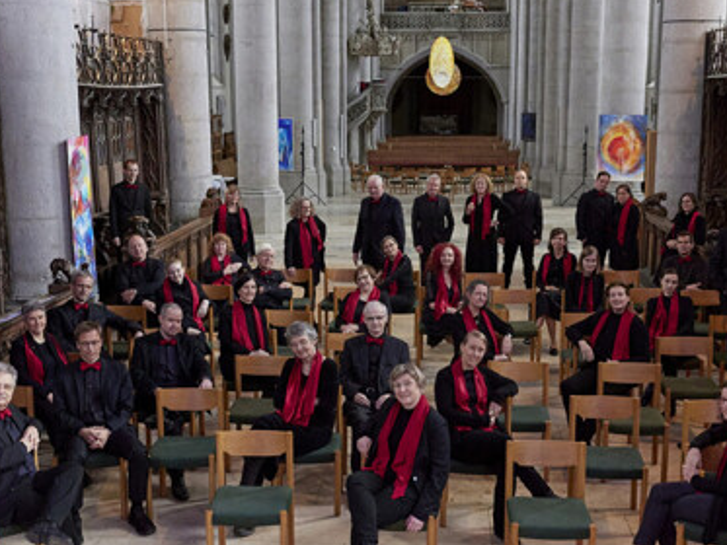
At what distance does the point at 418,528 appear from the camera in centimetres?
666

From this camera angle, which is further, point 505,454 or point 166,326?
point 166,326

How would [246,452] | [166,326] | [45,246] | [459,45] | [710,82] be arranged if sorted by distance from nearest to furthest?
[246,452] < [166,326] < [45,246] < [710,82] < [459,45]

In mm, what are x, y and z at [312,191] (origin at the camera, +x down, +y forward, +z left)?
(-1951, 26979, 1225)

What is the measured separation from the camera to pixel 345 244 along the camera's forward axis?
21163 mm

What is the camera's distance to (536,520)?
648 cm

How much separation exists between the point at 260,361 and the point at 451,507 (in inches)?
79.7

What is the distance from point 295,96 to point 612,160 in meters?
8.15

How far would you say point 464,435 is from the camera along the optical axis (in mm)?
7559

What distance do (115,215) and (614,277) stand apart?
6127 millimetres

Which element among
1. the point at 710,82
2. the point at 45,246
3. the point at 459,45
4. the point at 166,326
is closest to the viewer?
the point at 166,326

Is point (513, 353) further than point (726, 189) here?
No

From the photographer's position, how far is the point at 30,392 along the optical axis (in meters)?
8.00

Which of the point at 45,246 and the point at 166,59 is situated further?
the point at 166,59

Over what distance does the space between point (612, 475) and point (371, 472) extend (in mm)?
1628

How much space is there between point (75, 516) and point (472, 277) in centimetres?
674

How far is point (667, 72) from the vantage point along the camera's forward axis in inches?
662

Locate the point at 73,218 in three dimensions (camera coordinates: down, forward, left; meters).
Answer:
(-0.56, 11.61, 3.03)

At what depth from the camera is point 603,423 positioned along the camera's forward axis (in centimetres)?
878

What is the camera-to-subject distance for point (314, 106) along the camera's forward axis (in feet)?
94.4

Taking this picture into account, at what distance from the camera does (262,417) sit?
8106 mm

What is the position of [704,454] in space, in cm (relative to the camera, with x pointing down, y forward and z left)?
(121, 745, -226)

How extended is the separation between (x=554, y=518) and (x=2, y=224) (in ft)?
24.6
